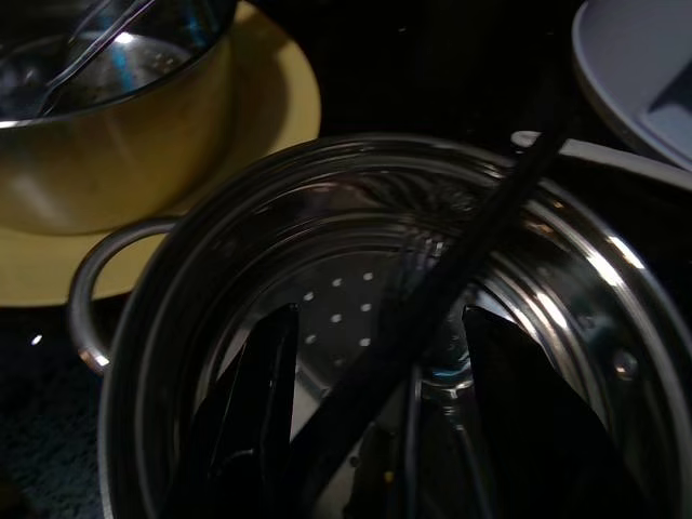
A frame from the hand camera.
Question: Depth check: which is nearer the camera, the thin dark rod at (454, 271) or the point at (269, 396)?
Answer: the point at (269, 396)

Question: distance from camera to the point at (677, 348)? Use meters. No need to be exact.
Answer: approximately 0.12 meters

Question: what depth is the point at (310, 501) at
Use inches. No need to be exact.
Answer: approximately 3 inches

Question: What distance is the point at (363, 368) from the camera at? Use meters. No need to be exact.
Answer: approximately 0.09 meters

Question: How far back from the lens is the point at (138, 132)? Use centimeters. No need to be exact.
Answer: approximately 16 centimeters

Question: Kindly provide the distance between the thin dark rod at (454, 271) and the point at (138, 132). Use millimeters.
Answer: approximately 121 millimeters

